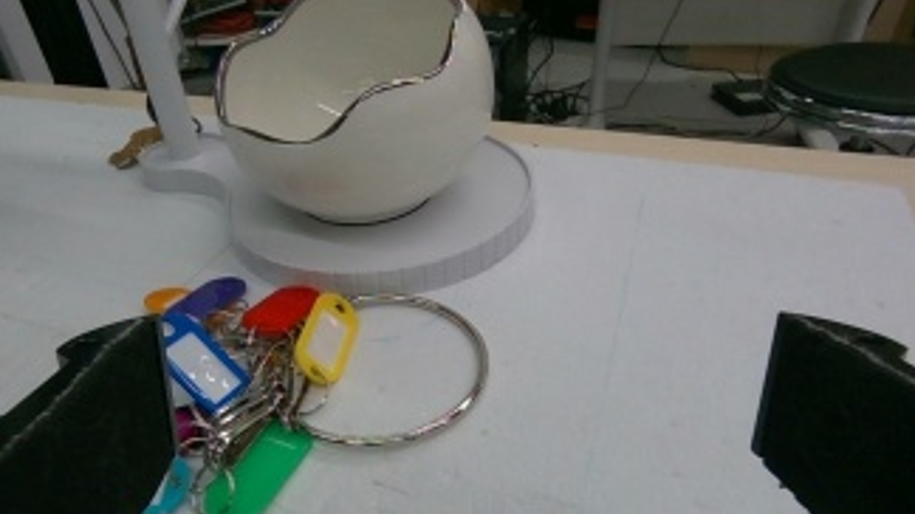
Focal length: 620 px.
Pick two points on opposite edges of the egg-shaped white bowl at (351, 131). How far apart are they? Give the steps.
True size: about 12.0 cm
Opposite edges: (256, 178), (473, 15)
Size in the image = sqrt((473 - 256)^2 + (178 - 15)^2) = 271 px
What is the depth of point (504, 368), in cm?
24.3
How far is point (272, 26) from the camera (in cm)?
32.4
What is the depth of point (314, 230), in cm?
30.9
